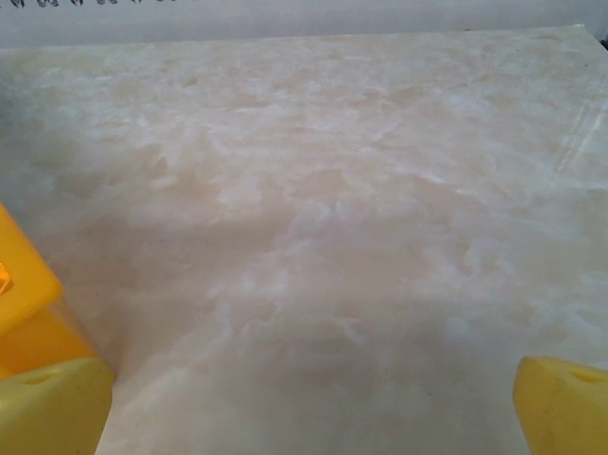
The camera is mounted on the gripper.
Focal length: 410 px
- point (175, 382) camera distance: 184 mm
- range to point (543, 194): 247 mm
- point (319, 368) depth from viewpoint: 185 mm
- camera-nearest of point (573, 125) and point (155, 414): Point (155, 414)
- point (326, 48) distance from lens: 389 mm
